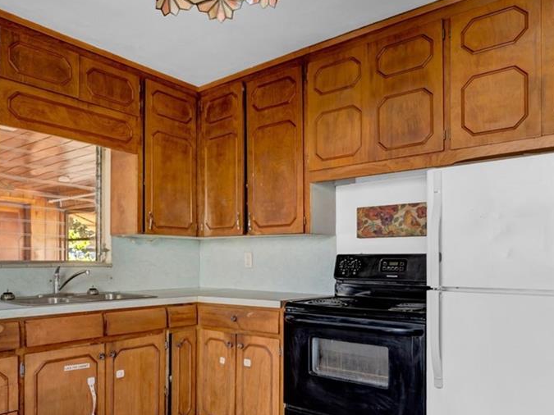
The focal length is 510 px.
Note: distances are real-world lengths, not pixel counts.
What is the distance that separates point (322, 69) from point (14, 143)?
183cm

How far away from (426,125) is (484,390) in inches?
51.9

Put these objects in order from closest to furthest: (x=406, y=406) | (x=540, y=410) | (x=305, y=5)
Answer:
(x=540, y=410), (x=406, y=406), (x=305, y=5)

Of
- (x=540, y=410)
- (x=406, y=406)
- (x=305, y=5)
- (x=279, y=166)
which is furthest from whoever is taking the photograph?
(x=279, y=166)

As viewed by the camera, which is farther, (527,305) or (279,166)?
(279,166)

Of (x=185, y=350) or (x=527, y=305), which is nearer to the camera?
(x=527, y=305)

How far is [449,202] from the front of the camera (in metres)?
2.22

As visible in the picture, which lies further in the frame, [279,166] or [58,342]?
[279,166]

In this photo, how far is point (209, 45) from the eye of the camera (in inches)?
123

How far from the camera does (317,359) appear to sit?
264 cm

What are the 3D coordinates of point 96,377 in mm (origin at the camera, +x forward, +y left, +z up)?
(2564, 980, -922)

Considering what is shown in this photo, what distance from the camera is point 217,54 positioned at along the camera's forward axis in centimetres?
325

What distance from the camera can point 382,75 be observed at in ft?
9.59

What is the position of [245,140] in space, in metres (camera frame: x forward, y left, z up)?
(3.50, 0.24, 0.42)

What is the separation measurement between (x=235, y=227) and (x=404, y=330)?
1455 mm

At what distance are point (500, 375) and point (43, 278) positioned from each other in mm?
2525

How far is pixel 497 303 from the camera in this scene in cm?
206

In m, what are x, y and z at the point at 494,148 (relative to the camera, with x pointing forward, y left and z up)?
(2.53, -0.96, 0.24)

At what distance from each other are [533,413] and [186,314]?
6.34 ft

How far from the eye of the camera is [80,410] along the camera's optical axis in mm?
2468

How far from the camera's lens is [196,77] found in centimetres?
363

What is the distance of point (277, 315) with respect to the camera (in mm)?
2877

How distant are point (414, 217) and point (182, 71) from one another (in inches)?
70.1
